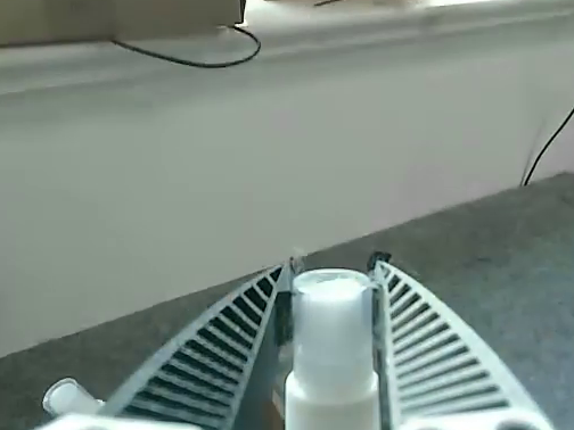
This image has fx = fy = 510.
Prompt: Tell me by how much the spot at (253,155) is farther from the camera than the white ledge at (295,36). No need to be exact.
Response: Looks like 7 centimetres.

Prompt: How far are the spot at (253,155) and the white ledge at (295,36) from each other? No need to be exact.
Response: It's about 12 centimetres.

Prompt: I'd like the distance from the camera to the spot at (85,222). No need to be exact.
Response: It's 44 centimetres away.

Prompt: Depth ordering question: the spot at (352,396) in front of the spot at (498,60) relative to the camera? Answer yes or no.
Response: yes

